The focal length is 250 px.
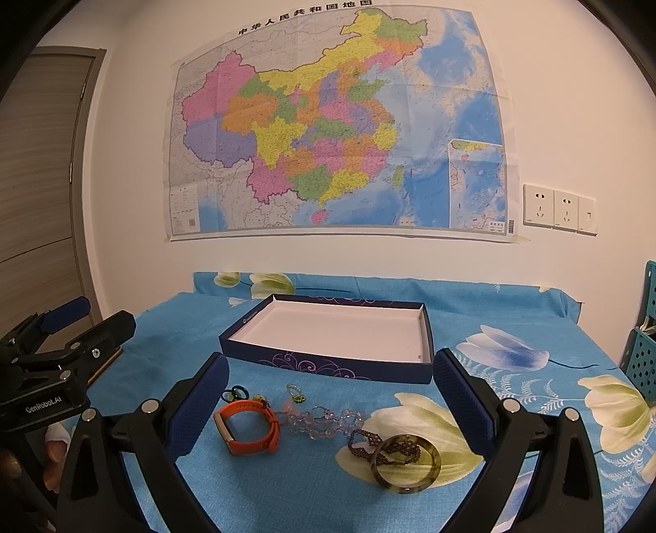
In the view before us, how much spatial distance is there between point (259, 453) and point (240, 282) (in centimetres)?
48.2

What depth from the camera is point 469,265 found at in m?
0.48

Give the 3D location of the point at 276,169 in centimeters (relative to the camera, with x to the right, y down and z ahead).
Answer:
(-12.3, -26.1, 52.8)

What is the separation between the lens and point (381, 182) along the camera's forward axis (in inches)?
18.77

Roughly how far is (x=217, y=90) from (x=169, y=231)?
0.46 meters

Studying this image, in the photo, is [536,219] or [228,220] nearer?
[536,219]

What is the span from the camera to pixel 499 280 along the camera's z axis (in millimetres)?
464

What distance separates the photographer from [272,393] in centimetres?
27.3

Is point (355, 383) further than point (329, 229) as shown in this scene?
No

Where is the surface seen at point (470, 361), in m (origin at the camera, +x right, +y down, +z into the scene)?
(0.197, 0.109, 0.300)

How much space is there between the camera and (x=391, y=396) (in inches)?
10.28

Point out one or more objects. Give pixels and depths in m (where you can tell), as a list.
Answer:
- door (37, 163)
- clear bead bracelet (323, 422)
- gold ring (295, 393)
- tortoiseshell bangle (405, 463)
- orange watch band (250, 427)
- dark blue box (328, 364): 0.298 m

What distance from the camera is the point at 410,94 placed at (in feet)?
1.30

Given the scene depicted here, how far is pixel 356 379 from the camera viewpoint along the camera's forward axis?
0.967 ft

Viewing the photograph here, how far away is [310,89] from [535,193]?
54.9 centimetres

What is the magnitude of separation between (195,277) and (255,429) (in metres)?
0.57

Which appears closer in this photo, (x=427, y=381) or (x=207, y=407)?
(x=207, y=407)

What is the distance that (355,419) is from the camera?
23.3 cm
